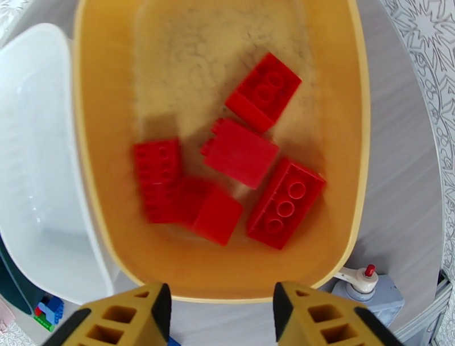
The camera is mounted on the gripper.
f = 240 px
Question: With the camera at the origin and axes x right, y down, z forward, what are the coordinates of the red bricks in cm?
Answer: (0.9, -1.4, 14.1)

